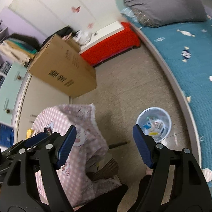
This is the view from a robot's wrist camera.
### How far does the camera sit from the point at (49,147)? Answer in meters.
About 0.07 meters.

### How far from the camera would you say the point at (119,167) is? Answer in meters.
Depth: 0.85 meters.

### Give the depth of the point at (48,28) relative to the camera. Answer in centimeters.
Roughly 97 centimeters from the viewpoint.

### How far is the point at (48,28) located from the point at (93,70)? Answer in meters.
Roughly 1.02 meters in a straight line.

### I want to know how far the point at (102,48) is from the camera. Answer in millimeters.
I'd say 1155 millimeters.

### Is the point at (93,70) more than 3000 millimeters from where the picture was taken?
No

